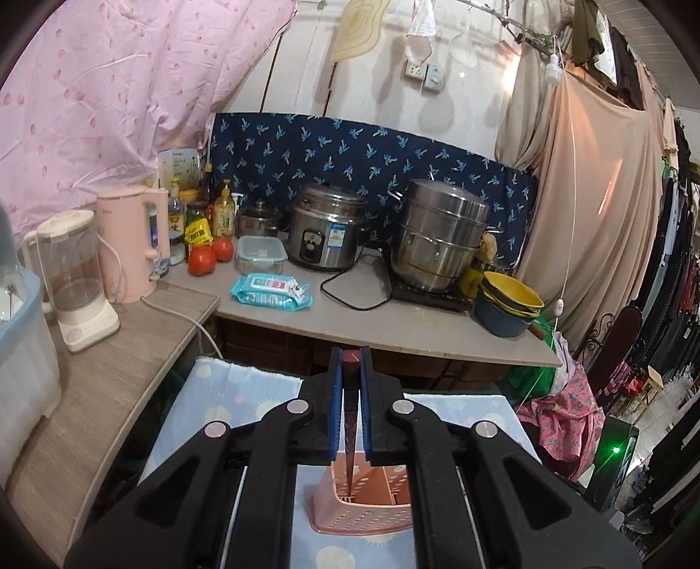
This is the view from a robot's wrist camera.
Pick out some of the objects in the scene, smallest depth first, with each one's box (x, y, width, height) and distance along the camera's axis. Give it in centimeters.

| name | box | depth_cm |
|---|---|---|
| blue wet wipes package | [231, 273, 82, 38] | 63.6 |
| red tomato | [188, 246, 28, 31] | 66.8 |
| clear plastic container | [235, 235, 52, 40] | 72.3 |
| stainless steel steamer pot | [390, 180, 99, 113] | 72.4 |
| red tomato | [211, 236, 23, 26] | 76.4 |
| silver rice cooker | [287, 183, 81, 87] | 79.8 |
| yellow plastic basin | [484, 272, 60, 39] | 82.5 |

